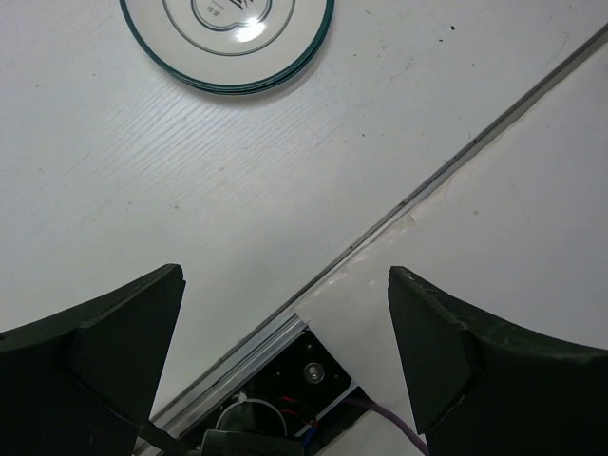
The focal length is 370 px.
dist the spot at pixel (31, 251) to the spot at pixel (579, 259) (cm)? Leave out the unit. 52.3
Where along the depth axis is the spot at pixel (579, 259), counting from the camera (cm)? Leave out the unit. 36.9
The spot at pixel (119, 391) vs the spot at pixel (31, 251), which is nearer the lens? spot at pixel (119, 391)
